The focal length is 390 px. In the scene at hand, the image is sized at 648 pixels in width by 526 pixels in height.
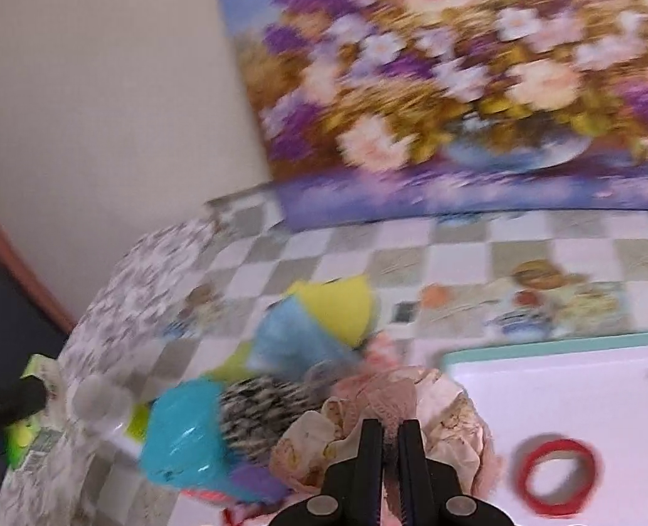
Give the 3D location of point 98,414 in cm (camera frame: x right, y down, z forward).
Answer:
(-22.0, 12.9, 30.0)

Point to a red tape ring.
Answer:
(561, 476)

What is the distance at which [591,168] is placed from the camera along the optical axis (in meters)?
0.336

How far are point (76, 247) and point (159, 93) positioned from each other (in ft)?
2.244

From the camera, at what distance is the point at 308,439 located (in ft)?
0.460

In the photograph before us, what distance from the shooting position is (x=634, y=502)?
0.492 ft

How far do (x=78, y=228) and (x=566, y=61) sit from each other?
45.36 inches

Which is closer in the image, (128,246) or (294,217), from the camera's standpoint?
(294,217)

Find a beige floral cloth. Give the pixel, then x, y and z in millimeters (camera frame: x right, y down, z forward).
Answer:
(441, 420), at (36, 48, 107)

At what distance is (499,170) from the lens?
1.270 feet

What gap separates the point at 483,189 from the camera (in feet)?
1.328

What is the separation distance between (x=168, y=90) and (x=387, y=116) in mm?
398

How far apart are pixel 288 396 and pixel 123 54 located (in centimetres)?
65.5

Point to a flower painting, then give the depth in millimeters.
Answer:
(492, 75), 343 millimeters

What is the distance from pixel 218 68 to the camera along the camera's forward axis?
52.8 centimetres

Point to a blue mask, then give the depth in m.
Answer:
(291, 338), 0.327 m

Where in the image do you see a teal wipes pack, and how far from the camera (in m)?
[184, 439], 0.239 m

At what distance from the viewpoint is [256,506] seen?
25.1 cm

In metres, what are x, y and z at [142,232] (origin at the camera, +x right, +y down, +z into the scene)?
(-0.431, -0.085, 0.845)

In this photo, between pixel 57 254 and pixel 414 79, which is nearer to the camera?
pixel 414 79

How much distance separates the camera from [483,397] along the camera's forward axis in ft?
0.848

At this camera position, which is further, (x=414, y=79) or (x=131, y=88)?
(x=131, y=88)

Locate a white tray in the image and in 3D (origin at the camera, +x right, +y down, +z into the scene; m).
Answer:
(598, 389), at (0.201, 0.087, 0.220)
